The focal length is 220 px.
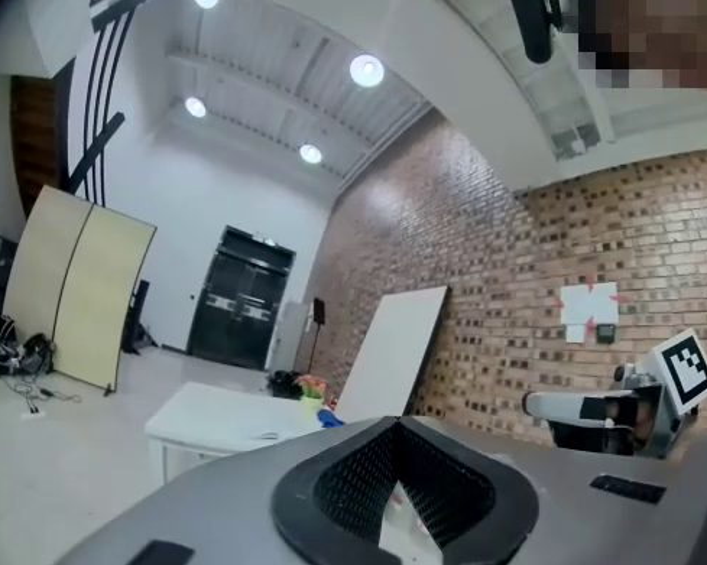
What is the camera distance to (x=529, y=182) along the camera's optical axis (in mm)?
1219

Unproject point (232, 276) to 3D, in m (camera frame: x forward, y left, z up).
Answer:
(5.438, 3.108, 0.195)

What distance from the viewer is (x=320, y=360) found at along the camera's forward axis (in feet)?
11.560

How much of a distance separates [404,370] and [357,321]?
54.97 inches

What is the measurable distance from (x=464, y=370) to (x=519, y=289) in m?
0.651

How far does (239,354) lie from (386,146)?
20.071 feet

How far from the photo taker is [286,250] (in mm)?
6123

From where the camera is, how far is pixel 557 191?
1.052 m

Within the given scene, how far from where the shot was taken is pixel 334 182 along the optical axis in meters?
6.798

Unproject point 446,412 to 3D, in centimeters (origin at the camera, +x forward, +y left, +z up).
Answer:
(125.4, -61.8, -90.0)

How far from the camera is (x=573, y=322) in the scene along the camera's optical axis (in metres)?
0.770

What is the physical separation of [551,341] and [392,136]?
5.079 m

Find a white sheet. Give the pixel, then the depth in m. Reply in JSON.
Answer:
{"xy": [587, 308], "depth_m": 0.723}

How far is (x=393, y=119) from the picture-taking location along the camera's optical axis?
4.396 metres

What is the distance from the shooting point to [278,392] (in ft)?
11.852

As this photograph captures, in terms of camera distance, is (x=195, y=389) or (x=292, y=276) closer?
(x=195, y=389)

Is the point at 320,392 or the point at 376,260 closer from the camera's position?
the point at 320,392

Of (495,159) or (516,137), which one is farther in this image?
(495,159)
